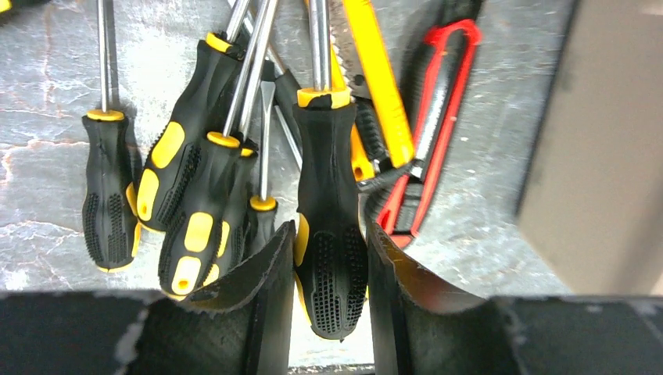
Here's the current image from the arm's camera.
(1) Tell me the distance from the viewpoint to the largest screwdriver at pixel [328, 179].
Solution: Roughly 0.117 m from the viewpoint.
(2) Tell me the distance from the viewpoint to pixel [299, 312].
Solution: Roughly 0.256 m from the viewpoint.
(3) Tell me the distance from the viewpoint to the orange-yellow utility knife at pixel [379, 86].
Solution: Roughly 0.161 m from the viewpoint.
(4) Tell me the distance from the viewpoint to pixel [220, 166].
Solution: Roughly 0.152 m from the viewpoint.
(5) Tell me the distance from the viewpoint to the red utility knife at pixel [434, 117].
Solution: Roughly 0.185 m from the viewpoint.
